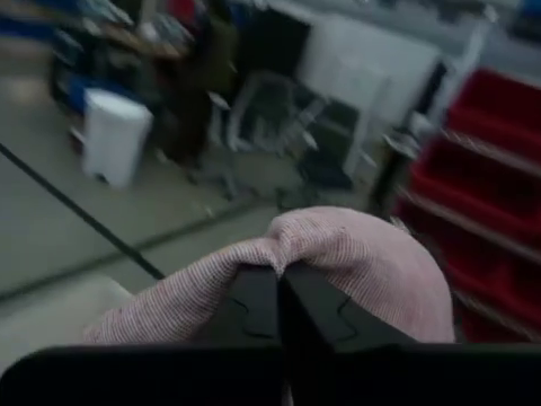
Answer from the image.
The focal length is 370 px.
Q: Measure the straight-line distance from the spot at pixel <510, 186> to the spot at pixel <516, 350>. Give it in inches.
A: Close to 81.4 inches.
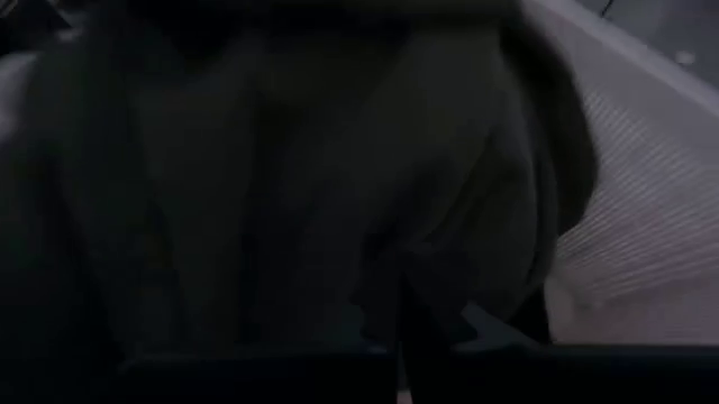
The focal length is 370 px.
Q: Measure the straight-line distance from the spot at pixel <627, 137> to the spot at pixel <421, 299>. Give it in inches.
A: Close to 7.5 inches.
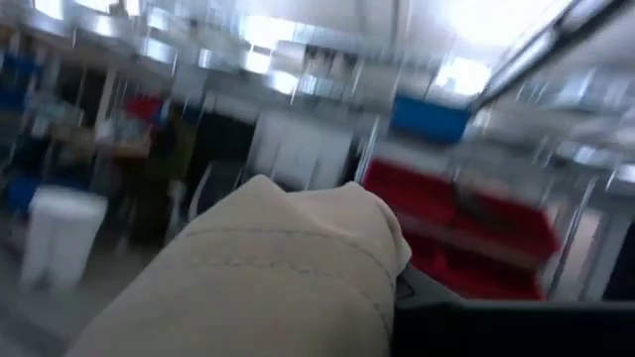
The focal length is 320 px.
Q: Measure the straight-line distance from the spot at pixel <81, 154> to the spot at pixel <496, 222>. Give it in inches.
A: Close to 117.4 inches.
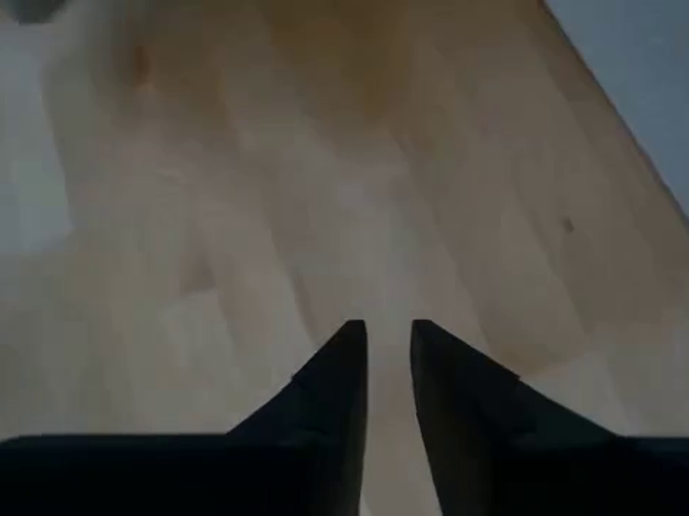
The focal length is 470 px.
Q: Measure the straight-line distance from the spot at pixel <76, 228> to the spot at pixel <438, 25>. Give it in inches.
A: Close to 10.3 inches.
